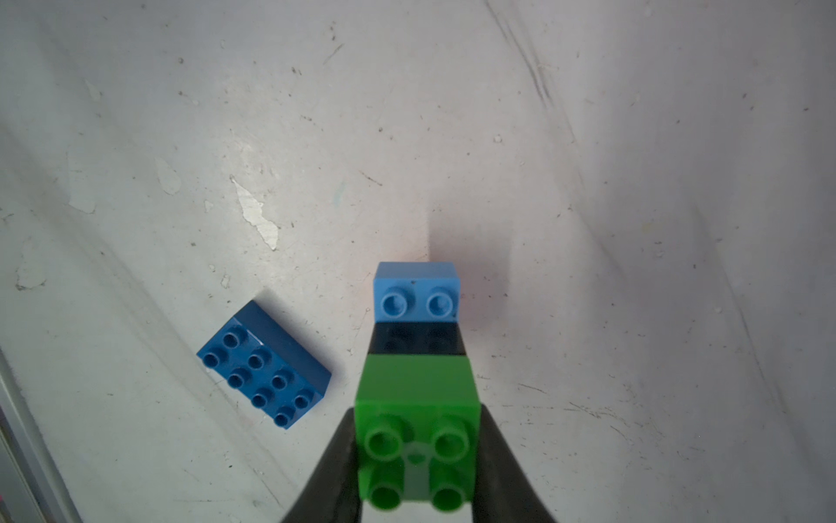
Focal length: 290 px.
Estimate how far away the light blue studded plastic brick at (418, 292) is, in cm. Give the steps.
Real size ≈ 3.1 cm
Edges: (373, 292), (460, 292)
Size in the image = 460 - 373 = 87 px
Distance from the camera = focal length × real size / size in the image = 290 × 3.1 / 87 = 10.3 cm
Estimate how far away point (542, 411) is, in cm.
19.2
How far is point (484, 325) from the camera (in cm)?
17.5
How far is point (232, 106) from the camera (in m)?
0.14
